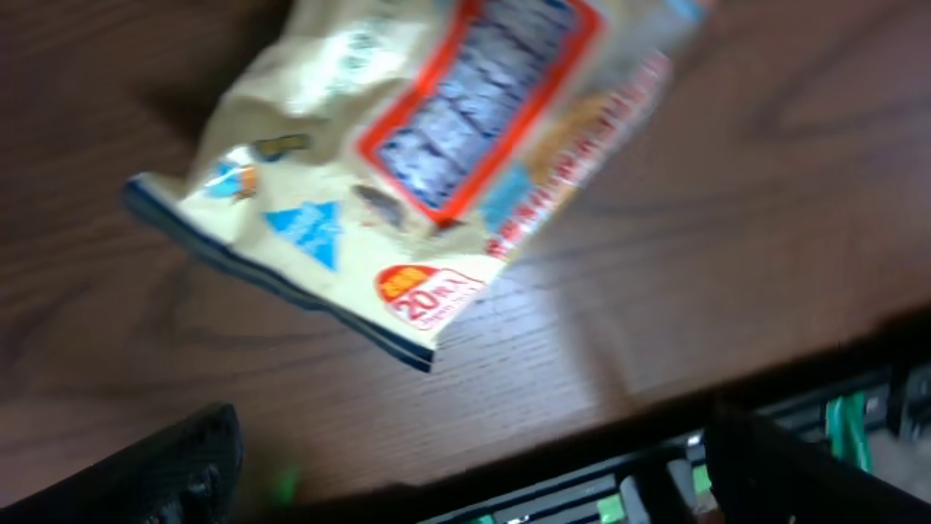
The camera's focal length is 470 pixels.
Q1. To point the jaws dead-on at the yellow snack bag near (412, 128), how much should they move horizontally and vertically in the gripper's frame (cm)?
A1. 1.8 centimeters left / 4.3 centimeters up.

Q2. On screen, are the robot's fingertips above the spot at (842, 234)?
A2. No.

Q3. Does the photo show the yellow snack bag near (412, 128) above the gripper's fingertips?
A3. Yes.

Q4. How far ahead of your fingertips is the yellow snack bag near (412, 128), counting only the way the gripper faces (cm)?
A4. 9.0 centimeters.

